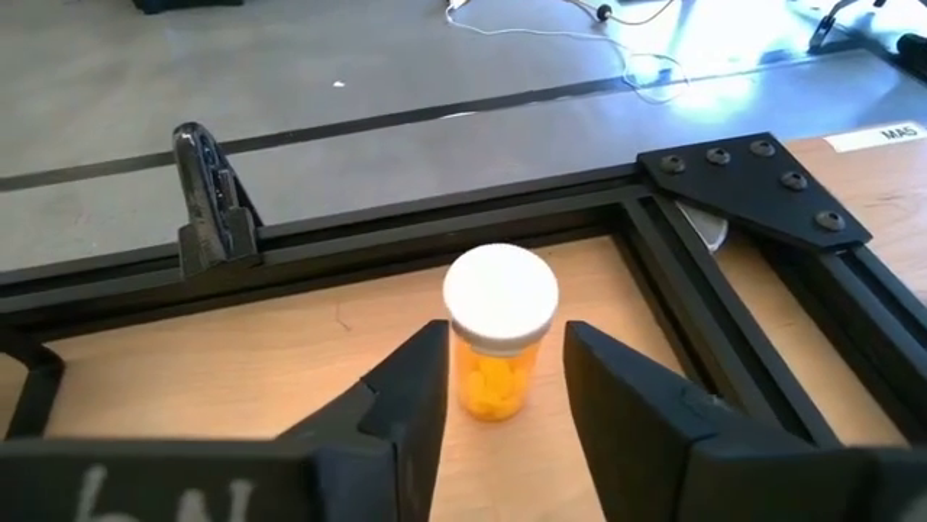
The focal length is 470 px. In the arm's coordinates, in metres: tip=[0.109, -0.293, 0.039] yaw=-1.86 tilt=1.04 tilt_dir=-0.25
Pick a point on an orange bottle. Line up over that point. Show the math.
Orange bottle: pixel (498, 332)
Spot straight below the gripper: (507, 339)
Offset right in the image ≈ -0.002 m
Offset up in the image ≈ -0.004 m
Image right, in the arm's axes = (cos(yaw), sin(yaw)) = (cos(-1.86), sin(-1.86)) = (-0.285, -0.958)
Image up, in the arm's axes = (-sin(yaw), cos(yaw)) = (0.958, -0.285)
Move = offset right * image right + offset up * image up = -0.002 * (-0.285, -0.958) + (-0.004) * (0.958, -0.285) = (-0.003, 0.003) m
Target = tip + move = (0.109, -0.293) + (-0.003, 0.003) = (0.106, -0.290) m
Length of the move = sqrt((-0.003)^2 + 0.003^2) = 0.004 m
Lined up before the move (within 0.02 m)? 0.004 < 0.02, so yes
